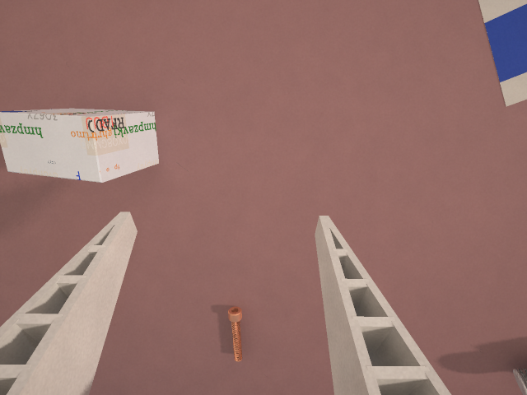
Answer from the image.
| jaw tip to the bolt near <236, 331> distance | 206 millimeters. |
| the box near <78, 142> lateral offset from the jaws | Left: 104 millimeters. |
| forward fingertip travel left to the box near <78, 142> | 93 millimeters. |
